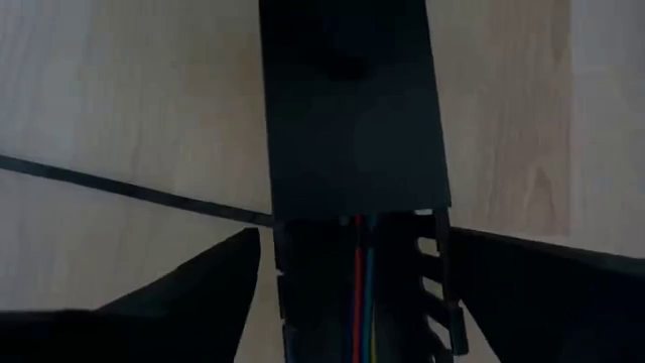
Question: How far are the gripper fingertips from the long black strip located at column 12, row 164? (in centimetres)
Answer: The long black strip located at column 12, row 164 is 14.6 cm away.

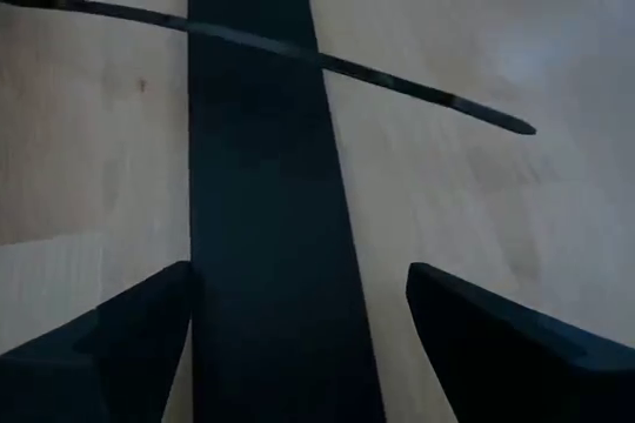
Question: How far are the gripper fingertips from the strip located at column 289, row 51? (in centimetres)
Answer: The strip located at column 289, row 51 is 8.4 cm away.

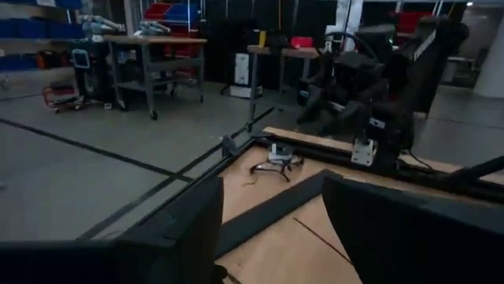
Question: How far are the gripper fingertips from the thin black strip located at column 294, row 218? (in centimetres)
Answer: The thin black strip located at column 294, row 218 is 38.7 cm away.

